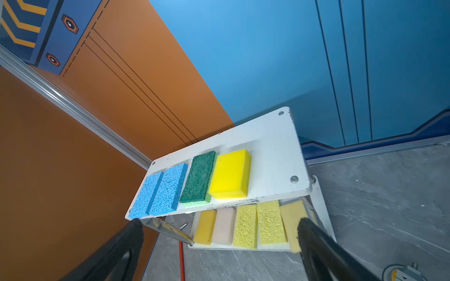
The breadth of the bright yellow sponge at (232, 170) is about 7.3 centimeters.
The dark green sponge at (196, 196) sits 32.0 centimeters from the camera.
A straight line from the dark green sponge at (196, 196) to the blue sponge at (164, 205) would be 9.9 centimeters long.
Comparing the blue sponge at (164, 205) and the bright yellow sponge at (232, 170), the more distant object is the blue sponge.
